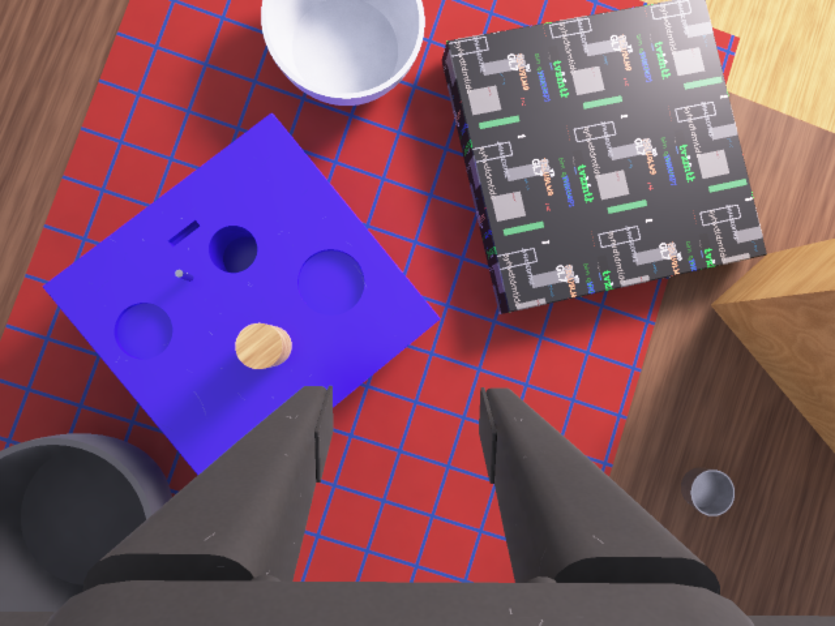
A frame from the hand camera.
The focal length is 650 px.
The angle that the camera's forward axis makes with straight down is 6 degrees.
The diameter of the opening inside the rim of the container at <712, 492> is 3.0 centimetres.
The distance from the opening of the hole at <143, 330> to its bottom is 0.5 centimetres.
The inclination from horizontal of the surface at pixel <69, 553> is 0 degrees.
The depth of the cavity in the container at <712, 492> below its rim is 1.6 centimetres.
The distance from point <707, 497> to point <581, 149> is 26.3 centimetres.
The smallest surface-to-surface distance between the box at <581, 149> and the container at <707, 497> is 13.7 centimetres.
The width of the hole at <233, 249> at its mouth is 2.9 centimetres.
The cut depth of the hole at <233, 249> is 4.0 centimetres.
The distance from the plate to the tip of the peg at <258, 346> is 4.6 centimetres.
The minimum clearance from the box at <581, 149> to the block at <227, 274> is 4.9 centimetres.
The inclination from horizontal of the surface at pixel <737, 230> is 0 degrees.
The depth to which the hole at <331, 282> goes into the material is 0.6 centimetres.
